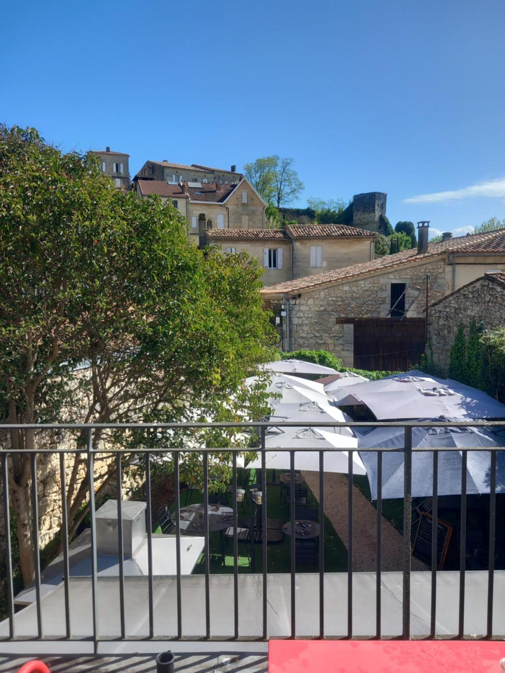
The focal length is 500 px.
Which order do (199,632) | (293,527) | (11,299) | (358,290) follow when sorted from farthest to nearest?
(358,290), (11,299), (199,632), (293,527)

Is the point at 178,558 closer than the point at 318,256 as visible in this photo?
Yes

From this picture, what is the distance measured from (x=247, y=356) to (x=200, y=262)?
1.74m

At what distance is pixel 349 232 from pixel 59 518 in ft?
90.5

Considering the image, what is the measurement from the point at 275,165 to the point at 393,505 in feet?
173

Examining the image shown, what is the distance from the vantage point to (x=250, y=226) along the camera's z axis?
47688mm

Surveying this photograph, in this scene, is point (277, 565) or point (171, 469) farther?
point (277, 565)

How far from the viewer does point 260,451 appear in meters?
2.47

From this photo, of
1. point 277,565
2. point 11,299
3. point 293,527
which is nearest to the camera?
point 293,527

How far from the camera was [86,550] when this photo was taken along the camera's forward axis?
5824 millimetres

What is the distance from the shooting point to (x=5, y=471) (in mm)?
2527

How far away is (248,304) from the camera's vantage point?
29.0 ft

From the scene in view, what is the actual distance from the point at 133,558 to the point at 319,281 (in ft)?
62.4

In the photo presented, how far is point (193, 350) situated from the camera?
229 inches

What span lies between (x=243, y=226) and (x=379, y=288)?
27.3 metres

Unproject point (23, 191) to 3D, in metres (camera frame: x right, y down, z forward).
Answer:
(-2.29, -1.45, 4.97)

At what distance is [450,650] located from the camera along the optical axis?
2.29 meters

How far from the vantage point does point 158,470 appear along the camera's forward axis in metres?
5.77

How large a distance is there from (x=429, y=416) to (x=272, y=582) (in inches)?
280

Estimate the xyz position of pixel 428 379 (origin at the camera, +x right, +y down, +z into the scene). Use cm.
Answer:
(456, 111, 1295)

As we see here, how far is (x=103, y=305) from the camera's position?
5270mm

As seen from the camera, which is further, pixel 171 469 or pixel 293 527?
pixel 171 469

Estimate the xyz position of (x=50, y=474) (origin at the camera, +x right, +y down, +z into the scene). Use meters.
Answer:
(-3.13, 2.14, 7.72)
